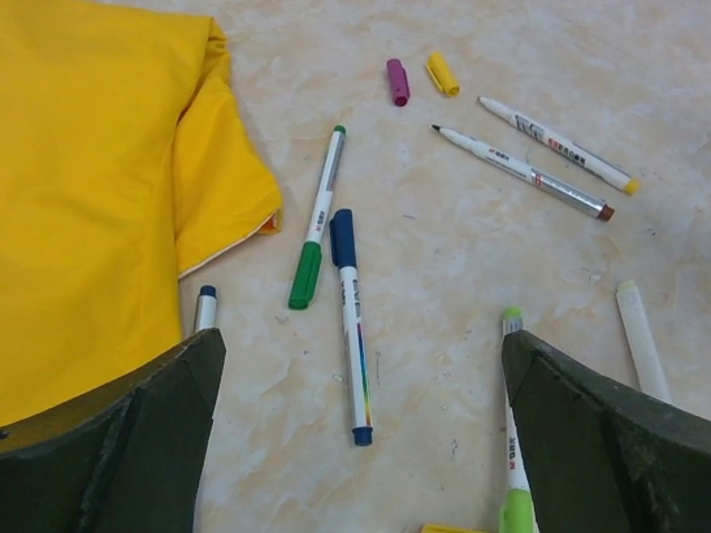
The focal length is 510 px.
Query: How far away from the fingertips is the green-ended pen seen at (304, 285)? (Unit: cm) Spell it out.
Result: Fourteen centimetres.
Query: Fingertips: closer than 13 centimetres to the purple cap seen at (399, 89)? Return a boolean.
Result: False
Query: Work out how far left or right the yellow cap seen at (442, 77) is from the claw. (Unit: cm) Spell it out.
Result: Right: six centimetres.
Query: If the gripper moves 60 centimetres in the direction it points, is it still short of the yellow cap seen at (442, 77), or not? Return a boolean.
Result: False
